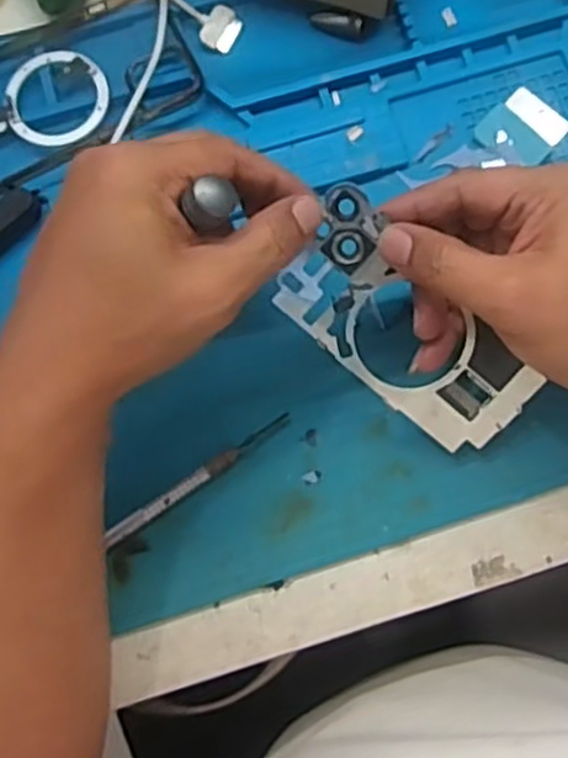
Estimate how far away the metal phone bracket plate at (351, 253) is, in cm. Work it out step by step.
Endpoints: (322, 197), (527, 404)
Actual size ≈ 13.8 cm
Size in the image = √((527 - 322)² + (404 - 197)²) = 291 px
Focal length ≈ 830 px
Distance from the camera = focal length · actual size / size in the image = 830 · 13.8 / 291 = 39.4 cm
